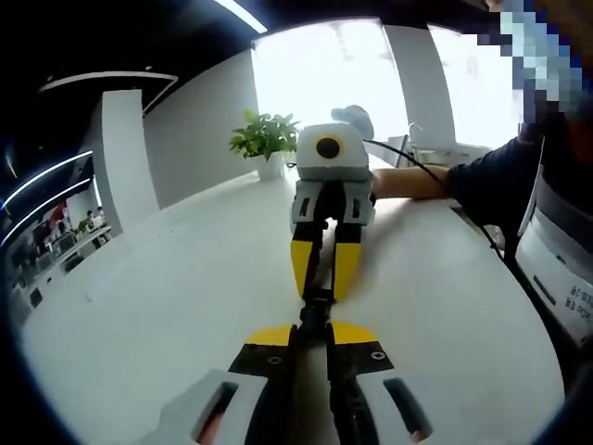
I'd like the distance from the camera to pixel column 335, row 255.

0.16 meters

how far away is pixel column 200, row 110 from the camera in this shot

2.28 meters

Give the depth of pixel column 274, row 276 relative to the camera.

0.18 meters

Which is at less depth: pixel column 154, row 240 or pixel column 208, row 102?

Pixel column 154, row 240

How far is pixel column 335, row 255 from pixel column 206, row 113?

3.18 meters

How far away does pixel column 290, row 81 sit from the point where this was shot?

2.00 meters

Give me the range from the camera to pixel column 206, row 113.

2.29 meters

